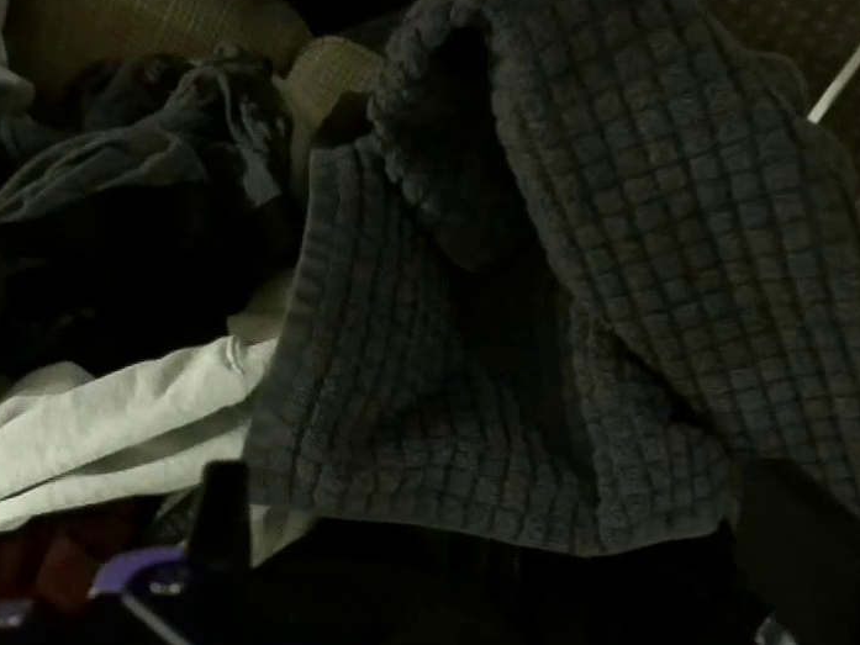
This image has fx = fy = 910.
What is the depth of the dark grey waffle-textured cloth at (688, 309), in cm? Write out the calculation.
True size ≈ 22.6 cm
Endpoints: (676, 537), (706, 10)
Size in pixels = √((706 - 676)² + (537 - 10)²) = 528 px
Depth = focal length · true size / size in pixels = 910 · 22.6 / 528 = 39.0 cm
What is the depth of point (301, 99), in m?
0.583
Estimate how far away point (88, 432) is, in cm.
40.4
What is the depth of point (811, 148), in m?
0.355
